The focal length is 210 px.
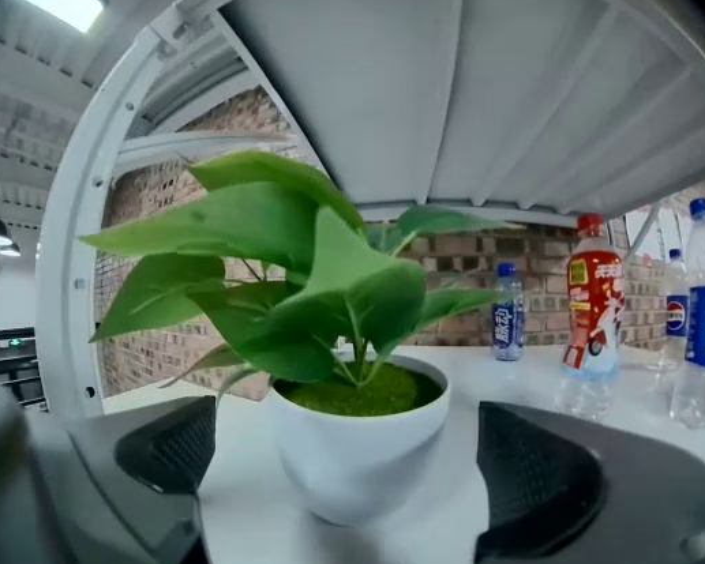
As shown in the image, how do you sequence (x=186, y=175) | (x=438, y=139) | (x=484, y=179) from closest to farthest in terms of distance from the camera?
(x=438, y=139)
(x=484, y=179)
(x=186, y=175)

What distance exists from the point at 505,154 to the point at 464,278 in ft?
1.159

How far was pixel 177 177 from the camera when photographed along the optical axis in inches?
35.88

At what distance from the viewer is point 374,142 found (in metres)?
0.335

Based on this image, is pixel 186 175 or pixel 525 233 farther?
pixel 186 175

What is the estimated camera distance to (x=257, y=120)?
81.2cm

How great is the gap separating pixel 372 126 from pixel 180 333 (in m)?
1.110

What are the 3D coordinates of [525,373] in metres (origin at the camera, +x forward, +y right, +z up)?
(0.303, 0.331, -0.166)

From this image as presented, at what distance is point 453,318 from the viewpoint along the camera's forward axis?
579 millimetres

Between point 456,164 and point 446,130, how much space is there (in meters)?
0.109

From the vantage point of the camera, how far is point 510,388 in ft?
0.861

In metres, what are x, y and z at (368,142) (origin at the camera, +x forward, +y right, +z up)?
(0.334, 0.031, 0.250)

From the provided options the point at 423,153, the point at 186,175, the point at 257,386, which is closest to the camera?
the point at 423,153

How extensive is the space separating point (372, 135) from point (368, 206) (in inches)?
11.04

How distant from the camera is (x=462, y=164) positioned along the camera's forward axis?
37.9 cm

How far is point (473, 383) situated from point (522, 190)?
1.630ft

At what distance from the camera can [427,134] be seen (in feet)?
0.991

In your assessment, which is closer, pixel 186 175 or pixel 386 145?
pixel 386 145

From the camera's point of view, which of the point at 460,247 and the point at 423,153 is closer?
the point at 423,153

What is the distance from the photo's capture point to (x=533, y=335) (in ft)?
1.691

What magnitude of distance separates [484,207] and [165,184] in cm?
161.5

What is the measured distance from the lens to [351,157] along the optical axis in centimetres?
37.9

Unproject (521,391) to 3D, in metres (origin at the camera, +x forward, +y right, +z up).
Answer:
(0.247, 0.270, -0.166)
